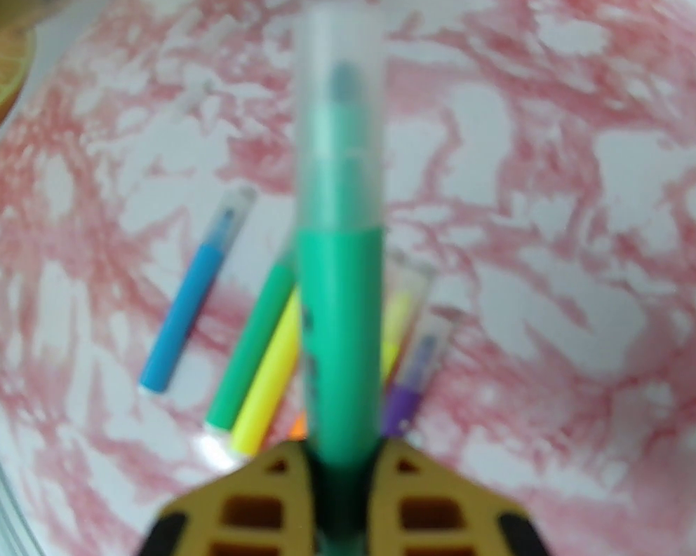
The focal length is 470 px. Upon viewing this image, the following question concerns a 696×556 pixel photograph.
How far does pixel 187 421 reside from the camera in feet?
0.810

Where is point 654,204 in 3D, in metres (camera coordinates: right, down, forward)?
(0.157, -0.034, 0.197)

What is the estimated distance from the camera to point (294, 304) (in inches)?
9.22

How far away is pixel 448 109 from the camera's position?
250mm

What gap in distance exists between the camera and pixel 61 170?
0.359 meters

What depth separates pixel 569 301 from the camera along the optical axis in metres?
0.202

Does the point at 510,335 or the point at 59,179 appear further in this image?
the point at 59,179

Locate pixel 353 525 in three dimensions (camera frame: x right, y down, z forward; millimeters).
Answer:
(1, 52, 88)

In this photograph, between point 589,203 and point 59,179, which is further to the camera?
point 59,179

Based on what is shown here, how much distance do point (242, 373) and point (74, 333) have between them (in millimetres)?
160

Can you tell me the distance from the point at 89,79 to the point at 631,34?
0.483 meters

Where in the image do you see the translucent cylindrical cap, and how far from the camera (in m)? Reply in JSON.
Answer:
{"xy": [340, 110], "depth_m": 0.066}

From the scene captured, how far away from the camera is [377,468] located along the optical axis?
8.0 cm

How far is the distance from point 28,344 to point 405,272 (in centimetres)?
30.8

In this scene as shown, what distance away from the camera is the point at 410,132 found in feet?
0.832

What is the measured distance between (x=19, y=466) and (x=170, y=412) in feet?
0.620

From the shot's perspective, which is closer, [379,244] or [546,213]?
[379,244]

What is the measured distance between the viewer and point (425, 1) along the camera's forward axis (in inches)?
11.03
